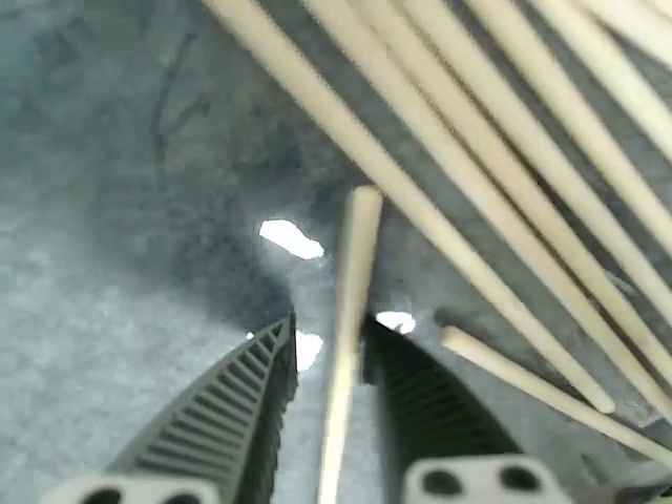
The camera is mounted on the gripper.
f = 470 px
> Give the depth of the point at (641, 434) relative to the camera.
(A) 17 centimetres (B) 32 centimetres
A
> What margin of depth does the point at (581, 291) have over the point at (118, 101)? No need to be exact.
4 centimetres
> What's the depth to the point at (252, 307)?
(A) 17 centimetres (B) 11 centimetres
B
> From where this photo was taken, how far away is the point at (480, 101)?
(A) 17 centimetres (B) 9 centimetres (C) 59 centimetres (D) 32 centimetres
B
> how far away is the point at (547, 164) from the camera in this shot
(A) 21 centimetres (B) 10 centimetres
B
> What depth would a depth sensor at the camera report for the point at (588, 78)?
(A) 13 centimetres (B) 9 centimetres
B
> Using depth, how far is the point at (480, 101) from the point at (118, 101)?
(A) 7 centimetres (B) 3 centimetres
A
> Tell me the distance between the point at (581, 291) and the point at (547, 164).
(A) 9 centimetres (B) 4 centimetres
B
